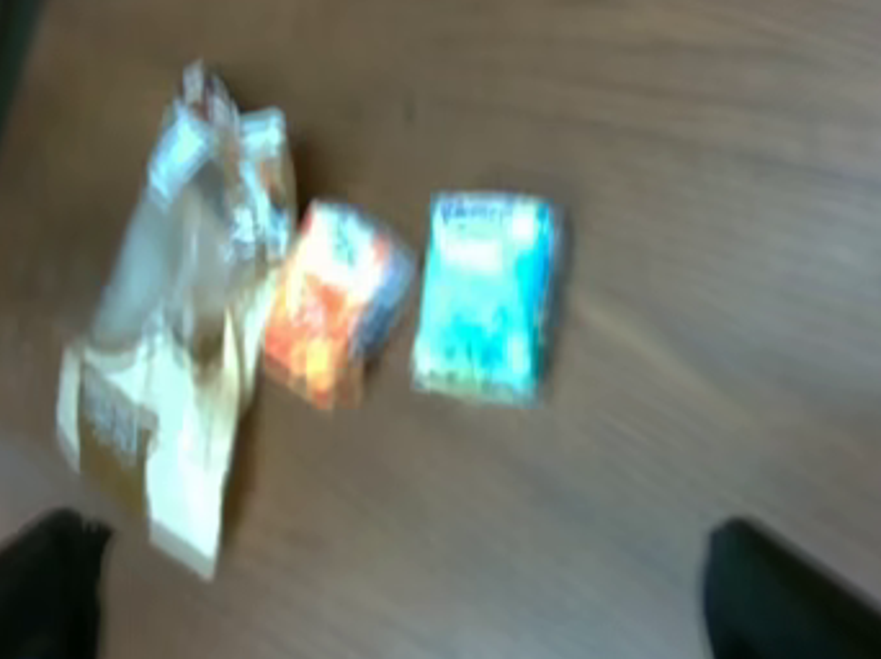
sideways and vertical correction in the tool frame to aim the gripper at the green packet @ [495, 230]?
2.8 centimeters to the right and 6.1 centimeters down
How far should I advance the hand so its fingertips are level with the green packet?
23.7 centimeters
